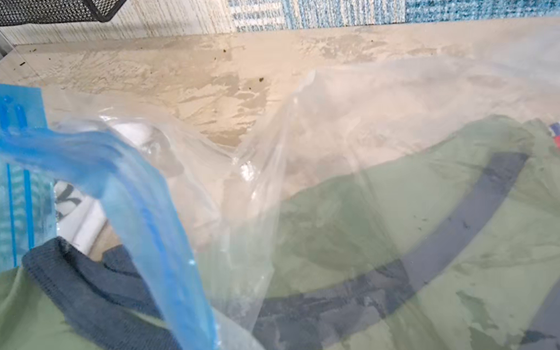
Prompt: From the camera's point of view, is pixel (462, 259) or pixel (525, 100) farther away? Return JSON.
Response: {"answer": "pixel (525, 100)"}

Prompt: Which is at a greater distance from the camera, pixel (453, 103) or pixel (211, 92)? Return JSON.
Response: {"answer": "pixel (211, 92)"}

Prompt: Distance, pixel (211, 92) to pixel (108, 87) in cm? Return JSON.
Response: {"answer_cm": 15}

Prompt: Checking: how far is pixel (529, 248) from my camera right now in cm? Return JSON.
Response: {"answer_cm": 17}

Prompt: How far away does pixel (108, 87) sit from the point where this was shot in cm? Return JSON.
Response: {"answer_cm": 46}

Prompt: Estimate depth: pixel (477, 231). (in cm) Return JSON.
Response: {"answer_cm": 19}

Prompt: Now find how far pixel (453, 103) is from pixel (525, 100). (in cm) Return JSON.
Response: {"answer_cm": 5}

